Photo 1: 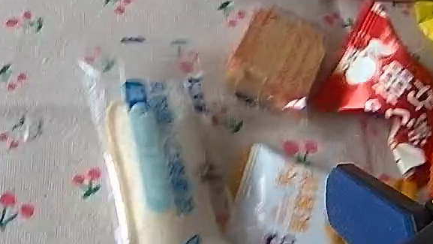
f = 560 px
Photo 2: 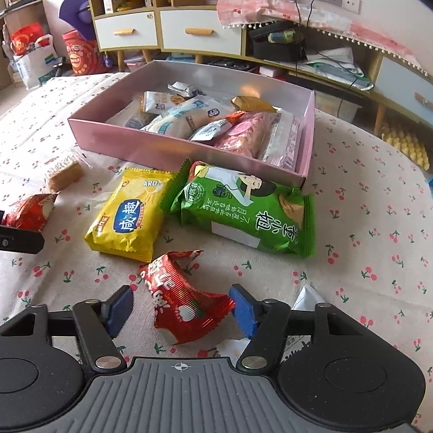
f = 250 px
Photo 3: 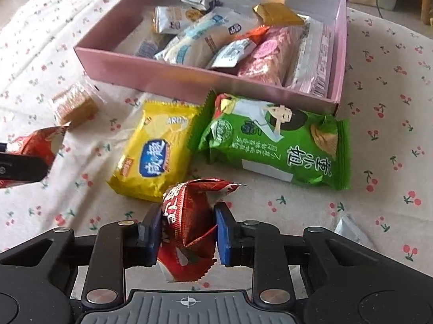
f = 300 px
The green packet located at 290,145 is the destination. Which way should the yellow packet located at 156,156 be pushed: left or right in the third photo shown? Right
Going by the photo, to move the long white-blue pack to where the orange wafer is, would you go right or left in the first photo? Right
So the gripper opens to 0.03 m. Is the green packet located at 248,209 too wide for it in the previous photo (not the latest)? Yes
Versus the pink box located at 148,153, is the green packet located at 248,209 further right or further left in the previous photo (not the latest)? Right
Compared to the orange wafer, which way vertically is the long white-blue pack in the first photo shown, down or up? Down
